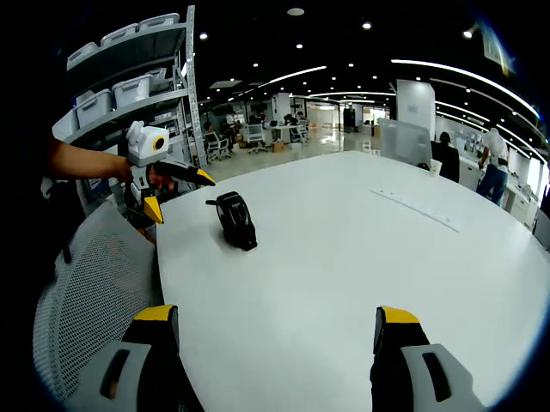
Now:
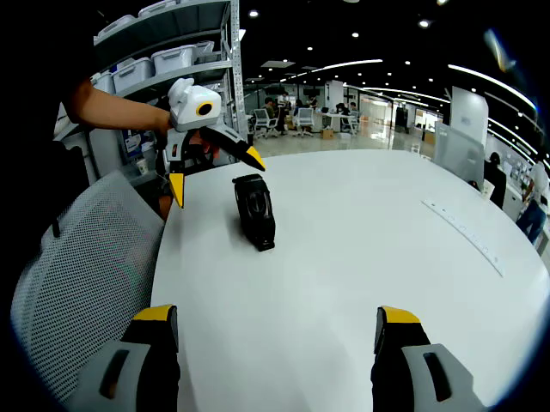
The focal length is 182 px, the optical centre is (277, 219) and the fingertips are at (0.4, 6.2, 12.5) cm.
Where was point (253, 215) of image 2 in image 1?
[237, 222]
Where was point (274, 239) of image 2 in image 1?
[256, 239]
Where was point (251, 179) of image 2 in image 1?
[229, 196]
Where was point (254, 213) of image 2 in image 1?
[238, 221]
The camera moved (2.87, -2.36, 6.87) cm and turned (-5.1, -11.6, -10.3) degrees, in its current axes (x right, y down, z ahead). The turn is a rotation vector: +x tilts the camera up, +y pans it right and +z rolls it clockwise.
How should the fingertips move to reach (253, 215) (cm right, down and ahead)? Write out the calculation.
Match in image 1: (237, 222)
Lens distortion: small
Without the rotation = (237, 222) rotated by (5.1, 11.6, 10.3) degrees = (276, 202)
Parallax in x = 276 - 253 = 23 px
Pixels from centre = 276 - 277 = -1 px
Depth = (focal length * move right - pixels from centre * move ahead) / parallax = (182 * 2.87 - (-1) * 6.87) / 23 = (522.34 - (-6.87)) / 23 = 529.21 / 23 = 23.0 cm
Right of the camera = (x - centre x) * depth / focal length = (253 - 277) * 23.0 / 182 = -3.0 cm
Down from the camera = (y - centre y) * depth / focal length = (215 - 219) * 23.0 / 182 = -0.5 cm
Offset = (right, down, depth) - fingertips = (-3.0, -0.5, 23.0) - (0.4, 6.2, 12.5) = (-3.4, -6.7, 10.5) cm
Between the fingers? no
